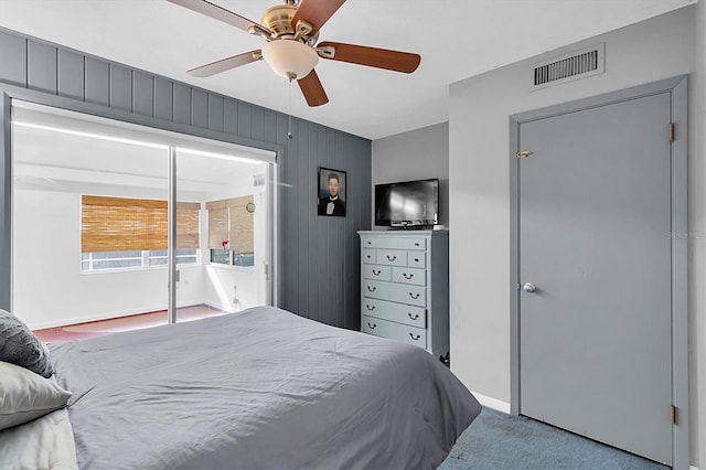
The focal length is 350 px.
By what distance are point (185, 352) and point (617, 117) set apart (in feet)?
9.07

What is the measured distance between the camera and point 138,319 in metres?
3.07

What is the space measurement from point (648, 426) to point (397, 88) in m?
2.87

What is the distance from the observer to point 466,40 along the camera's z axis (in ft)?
7.32

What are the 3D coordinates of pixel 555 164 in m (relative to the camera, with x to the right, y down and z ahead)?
(1.37, -0.47, 2.37)

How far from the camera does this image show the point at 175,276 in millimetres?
2885

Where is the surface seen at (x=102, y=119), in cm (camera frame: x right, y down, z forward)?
(-177, -81, 247)

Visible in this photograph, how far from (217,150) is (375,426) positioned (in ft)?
8.65

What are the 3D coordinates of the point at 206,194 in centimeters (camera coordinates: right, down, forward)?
(-136, -37, 325)

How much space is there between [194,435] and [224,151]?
8.62 ft

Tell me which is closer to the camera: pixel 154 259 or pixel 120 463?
pixel 120 463

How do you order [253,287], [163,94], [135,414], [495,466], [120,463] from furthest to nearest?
[253,287] > [163,94] > [495,466] > [135,414] > [120,463]

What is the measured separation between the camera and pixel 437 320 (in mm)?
3434

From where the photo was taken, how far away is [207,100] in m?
3.00

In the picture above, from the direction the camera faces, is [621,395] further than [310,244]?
No

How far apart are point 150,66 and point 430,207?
2772 millimetres

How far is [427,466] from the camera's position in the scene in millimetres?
1542

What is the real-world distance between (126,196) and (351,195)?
2.33 metres

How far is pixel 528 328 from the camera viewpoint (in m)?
2.49

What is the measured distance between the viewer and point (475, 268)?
276 cm

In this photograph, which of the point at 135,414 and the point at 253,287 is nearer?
the point at 135,414

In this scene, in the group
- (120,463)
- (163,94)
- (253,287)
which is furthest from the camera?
(253,287)

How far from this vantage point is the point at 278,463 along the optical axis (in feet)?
3.52
